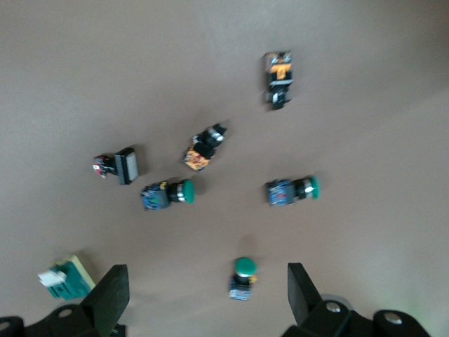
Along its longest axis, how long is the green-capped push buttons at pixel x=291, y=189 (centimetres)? 8.3 centimetres
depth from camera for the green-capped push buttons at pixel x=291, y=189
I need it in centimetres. 42.4 centimetres
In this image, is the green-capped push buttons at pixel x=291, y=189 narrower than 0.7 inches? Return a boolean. false
